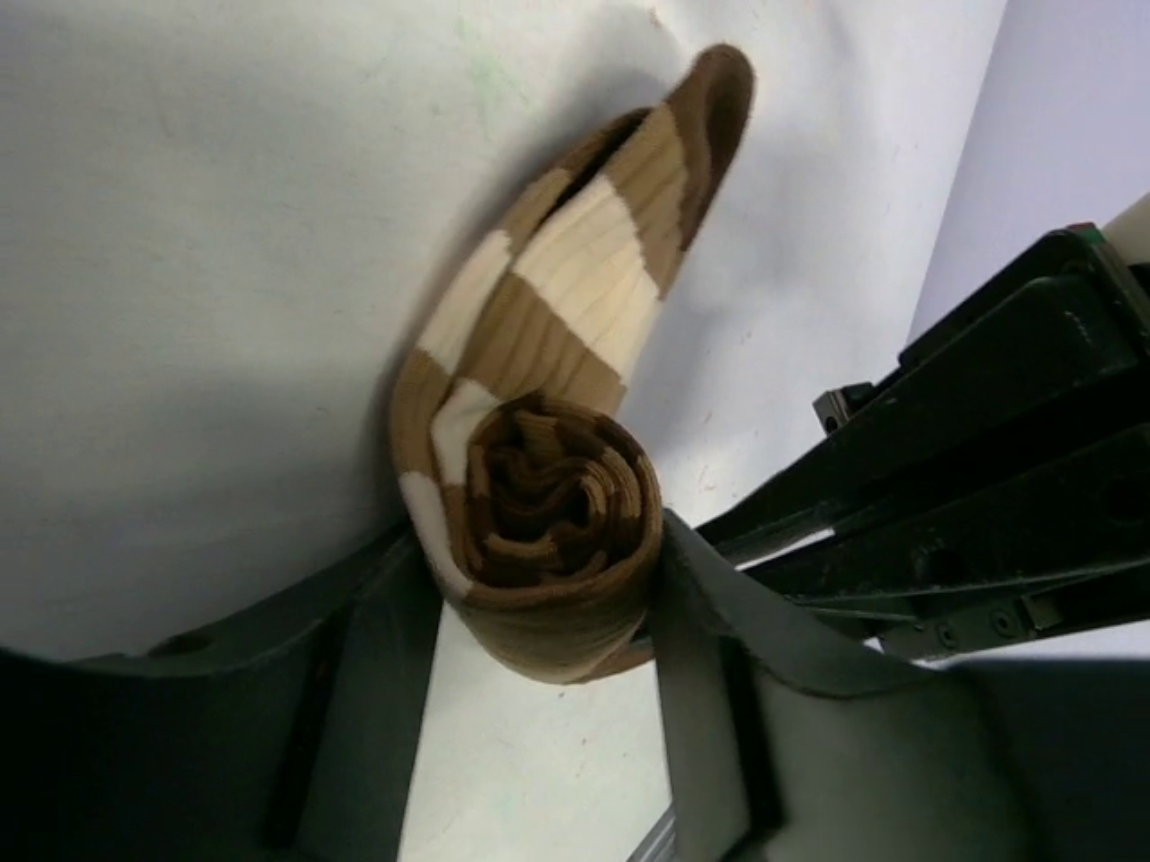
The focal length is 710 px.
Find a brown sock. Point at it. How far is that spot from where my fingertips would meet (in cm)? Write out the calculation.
Where the fingertips would meet: pixel (544, 519), depth ≈ 14.9 cm
Brown sock: pixel (529, 492), depth ≈ 13.4 cm
Ahead = object depth - fingertip depth = 13.4 - 14.9 = -1.5 cm
Right of the fingertips ≈ -0.2 cm
Down from the fingertips ≈ -0.7 cm
Total distance = √(ahead² + right² + down²) = √((-1.5)² + (-0.2)² + (-0.7)²) = 1.7 cm
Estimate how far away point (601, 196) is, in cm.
14.0
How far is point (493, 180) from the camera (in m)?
0.138
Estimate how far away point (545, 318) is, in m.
0.142
